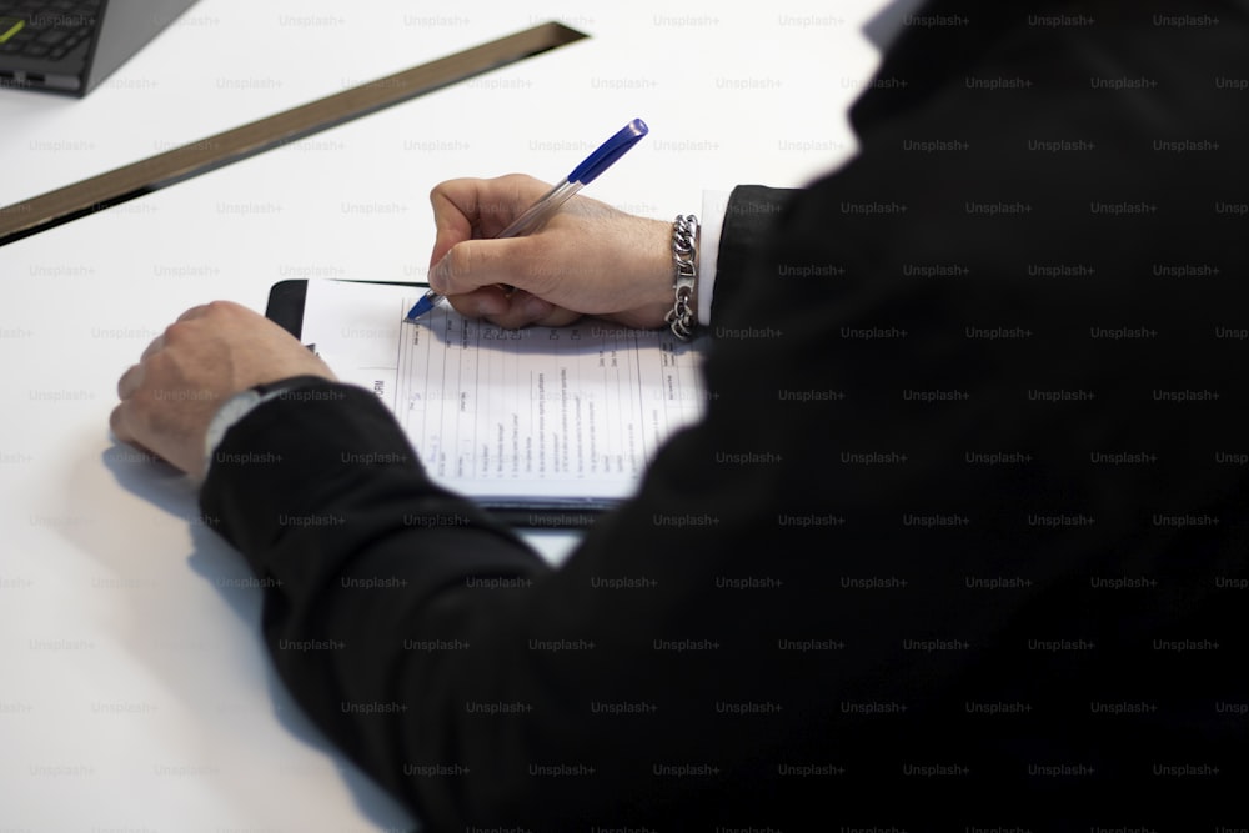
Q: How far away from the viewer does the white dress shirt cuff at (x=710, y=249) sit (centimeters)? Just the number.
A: 112.0
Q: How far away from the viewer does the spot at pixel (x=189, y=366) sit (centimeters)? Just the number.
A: 98.6
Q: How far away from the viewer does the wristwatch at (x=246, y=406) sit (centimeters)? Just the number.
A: 95.8
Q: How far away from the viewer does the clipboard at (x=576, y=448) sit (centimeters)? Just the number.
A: 98.6
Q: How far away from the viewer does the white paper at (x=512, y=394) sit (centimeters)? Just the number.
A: 103.0
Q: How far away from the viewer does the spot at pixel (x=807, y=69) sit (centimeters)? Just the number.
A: 137.9
